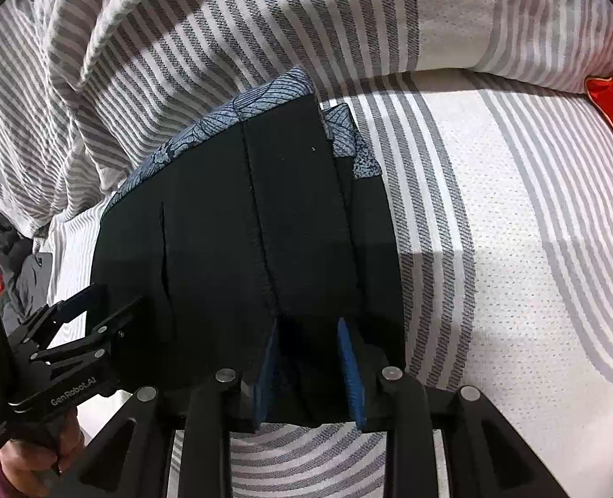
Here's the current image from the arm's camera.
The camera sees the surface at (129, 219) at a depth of 17.2 centimeters.
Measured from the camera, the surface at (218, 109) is 14.2 centimeters away.
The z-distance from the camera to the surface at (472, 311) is 13.4 centimeters.
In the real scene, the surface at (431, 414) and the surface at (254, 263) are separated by 9.7 centimeters, point to point.
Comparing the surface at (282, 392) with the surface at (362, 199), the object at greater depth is the surface at (362, 199).
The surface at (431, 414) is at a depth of 6.2 centimeters.
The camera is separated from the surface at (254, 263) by 12.2 centimeters.
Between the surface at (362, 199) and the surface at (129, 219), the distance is 17.1 centimeters.
